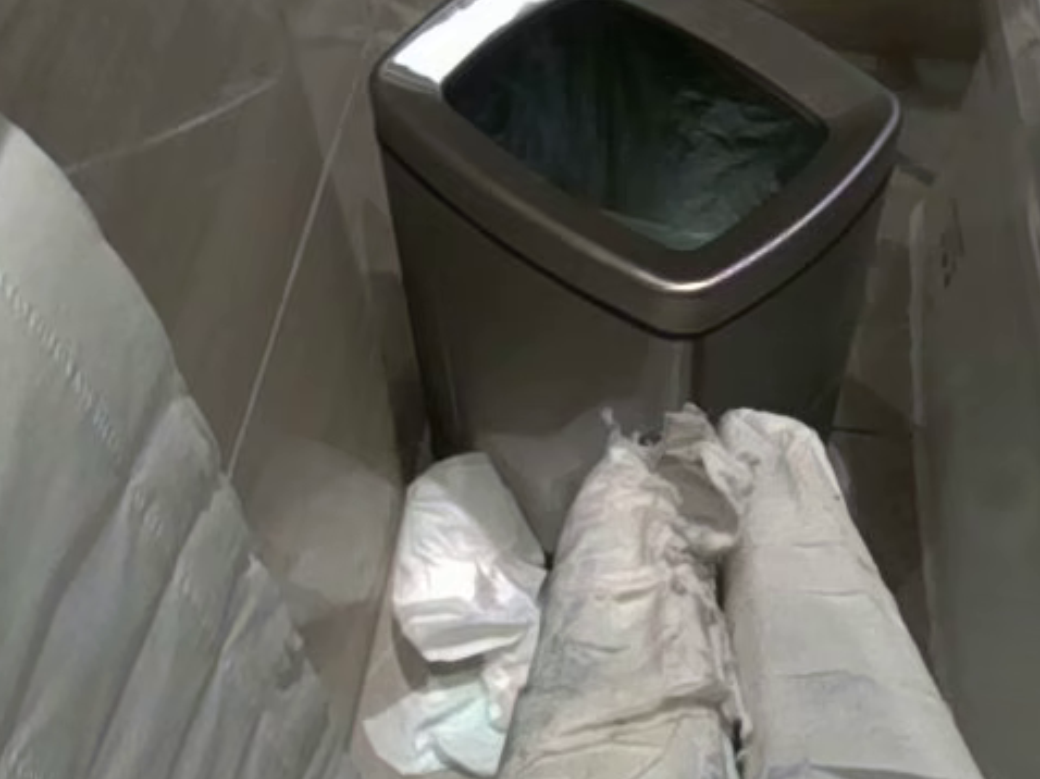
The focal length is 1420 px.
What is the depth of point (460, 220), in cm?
69.4
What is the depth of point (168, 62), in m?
0.498
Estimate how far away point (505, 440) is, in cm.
83.5
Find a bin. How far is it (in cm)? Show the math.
Position in the image: (634, 144)
Endpoints: (401, 270), (886, 178)
Size in the image = √((886 - 401)² + (270 - 178)²) = 494 px
Physical size ≈ 25.8 cm
Distance from the camera = focal length · physical size / size in the image = 1420 · 25.8 / 494 = 74.2 cm
